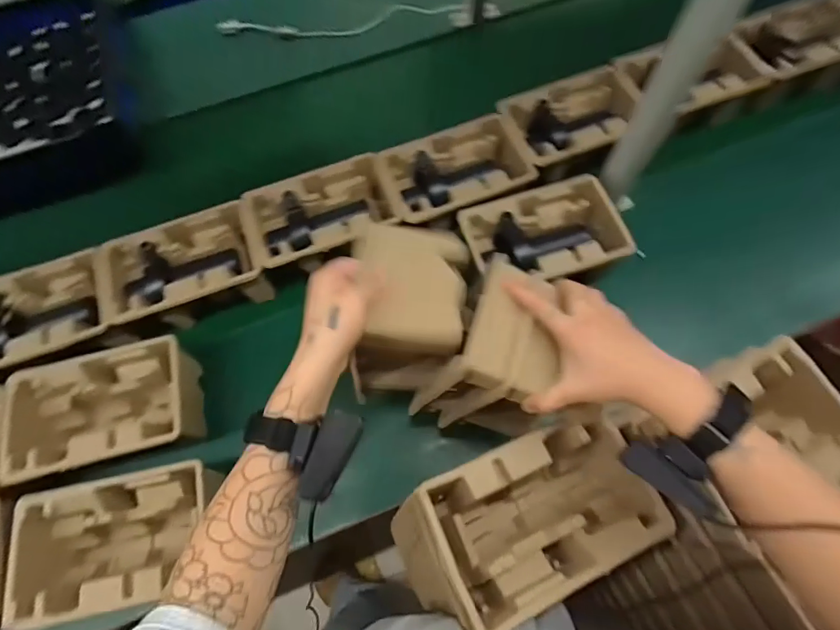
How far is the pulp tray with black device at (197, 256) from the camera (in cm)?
73.2
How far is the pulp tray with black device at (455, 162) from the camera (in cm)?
75.4
